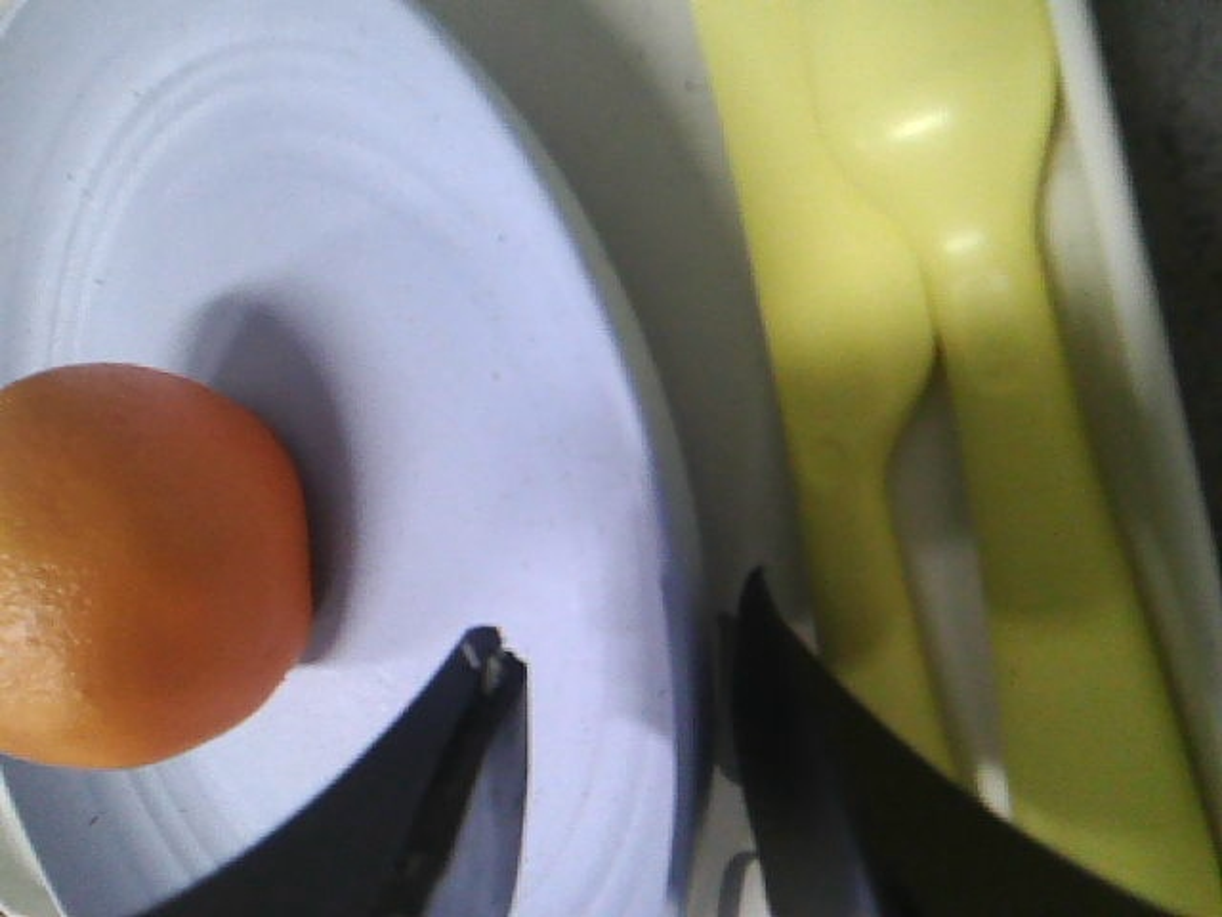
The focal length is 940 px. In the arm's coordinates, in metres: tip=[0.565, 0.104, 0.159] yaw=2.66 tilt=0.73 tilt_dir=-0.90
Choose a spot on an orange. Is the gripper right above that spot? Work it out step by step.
Orange: pixel (155, 553)
Where the gripper would land: (682, 669)
Error right in the image ≈ -0.076 m
Error up in the image ≈ 0.013 m
Image right, in the arm's axes = (cos(yaw), sin(yaw)) = (cos(2.66), sin(2.66)) = (-0.886, 0.463)
Image up, in the arm's axes = (-sin(yaw), cos(yaw)) = (-0.463, -0.886)
Move = error right × image right + error up × image up = -0.076 × (-0.886, 0.463) + 0.013 × (-0.463, -0.886) = (0.061, -0.047) m
Target = tip + move = (0.565, 0.104) + (0.061, -0.047) = (0.626, 0.057) m
Distance to move = √(0.061² + (-0.047)²) = 0.077 m
Lined up (within 0.02 m)? 0.077 ≥ 0.02, so no
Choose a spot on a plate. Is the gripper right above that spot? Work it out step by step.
Plate: pixel (277, 201)
Where the gripper would land: (682, 669)
Error right in the image ≈ -0.092 m
Error up in the image ≈ 0.073 m
Image right, in the arm's axes = (cos(yaw), sin(yaw)) = (cos(2.66), sin(2.66)) = (-0.886, 0.463)
Image up, in the arm's axes = (-sin(yaw), cos(yaw)) = (-0.463, -0.886)
Move = error right × image right + error up × image up = -0.092 × (-0.886, 0.463) + 0.073 × (-0.463, -0.886) = (0.048, -0.107) m
Target = tip + move = (0.565, 0.104) + (0.048, -0.107) = (0.613, -0.003) m
Distance to move = √(0.048² + (-0.107)²) = 0.117 m
Lined up (within 0.02 m)? 0.117 ≥ 0.02, so no
